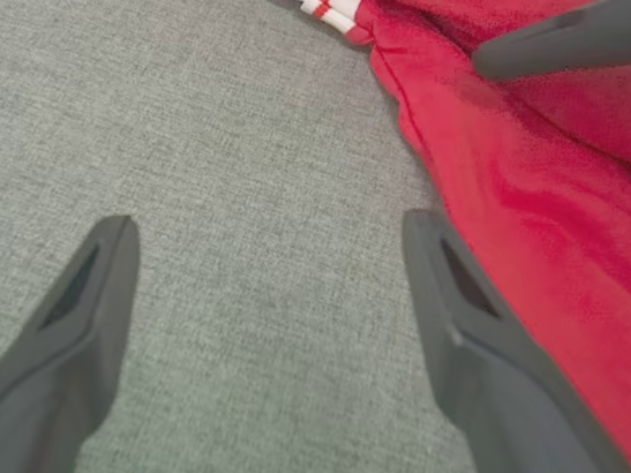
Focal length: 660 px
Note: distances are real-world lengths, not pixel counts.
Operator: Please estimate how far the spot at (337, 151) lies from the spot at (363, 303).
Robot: 4.9 centimetres
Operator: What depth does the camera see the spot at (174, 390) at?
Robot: 16.2 centimetres
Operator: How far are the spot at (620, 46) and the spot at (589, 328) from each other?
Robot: 6.8 centimetres
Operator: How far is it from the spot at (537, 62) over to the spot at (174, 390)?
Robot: 12.2 centimetres
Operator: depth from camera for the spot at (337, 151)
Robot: 20.3 centimetres
